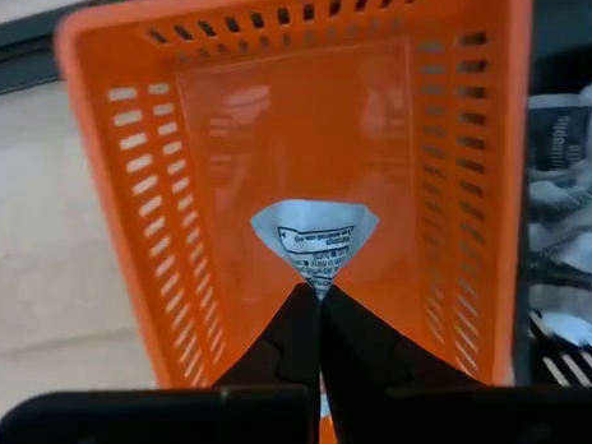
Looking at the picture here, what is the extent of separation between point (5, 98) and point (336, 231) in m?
0.142

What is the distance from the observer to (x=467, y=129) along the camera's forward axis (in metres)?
0.124

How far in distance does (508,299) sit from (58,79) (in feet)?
0.551

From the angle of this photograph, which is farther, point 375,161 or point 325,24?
point 375,161

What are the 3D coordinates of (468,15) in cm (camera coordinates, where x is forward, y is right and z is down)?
(11.3, 4.6, -5.5)

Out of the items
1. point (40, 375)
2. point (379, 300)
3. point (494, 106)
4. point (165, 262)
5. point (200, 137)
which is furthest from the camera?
point (40, 375)

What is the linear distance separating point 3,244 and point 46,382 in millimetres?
79

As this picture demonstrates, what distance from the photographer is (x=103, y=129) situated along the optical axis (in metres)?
0.108

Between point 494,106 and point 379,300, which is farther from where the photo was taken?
point 379,300

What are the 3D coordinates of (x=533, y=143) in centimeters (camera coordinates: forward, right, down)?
(15.2, 8.5, -2.8)

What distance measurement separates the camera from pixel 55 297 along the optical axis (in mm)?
187

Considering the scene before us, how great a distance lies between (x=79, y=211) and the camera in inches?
6.74

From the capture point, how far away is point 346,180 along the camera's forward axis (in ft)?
0.540

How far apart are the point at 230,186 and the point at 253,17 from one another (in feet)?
0.230

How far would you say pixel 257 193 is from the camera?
166 mm

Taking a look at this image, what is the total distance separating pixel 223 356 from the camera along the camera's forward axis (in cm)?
18.2

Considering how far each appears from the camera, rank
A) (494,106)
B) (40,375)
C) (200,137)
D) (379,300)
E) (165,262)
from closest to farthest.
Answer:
(494,106) < (165,262) < (200,137) < (379,300) < (40,375)

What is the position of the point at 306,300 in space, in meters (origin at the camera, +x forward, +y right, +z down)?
(0.093, 0.002, 0.018)

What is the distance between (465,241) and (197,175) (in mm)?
101

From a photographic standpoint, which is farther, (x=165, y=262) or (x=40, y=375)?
(x=40, y=375)

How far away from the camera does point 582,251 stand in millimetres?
124

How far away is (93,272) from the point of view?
0.182 metres

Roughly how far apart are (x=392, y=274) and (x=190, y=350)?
88 mm
